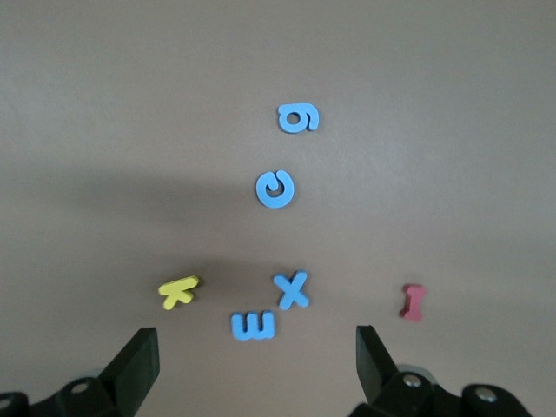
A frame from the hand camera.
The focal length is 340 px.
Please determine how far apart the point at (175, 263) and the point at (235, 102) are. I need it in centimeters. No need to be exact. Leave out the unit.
15
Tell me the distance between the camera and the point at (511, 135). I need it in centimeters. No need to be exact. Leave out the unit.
29
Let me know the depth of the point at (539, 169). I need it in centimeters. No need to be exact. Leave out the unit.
29
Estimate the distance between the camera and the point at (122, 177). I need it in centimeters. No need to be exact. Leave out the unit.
29
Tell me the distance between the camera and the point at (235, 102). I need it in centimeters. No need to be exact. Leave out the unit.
28
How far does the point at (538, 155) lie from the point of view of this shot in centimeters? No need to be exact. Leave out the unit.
29
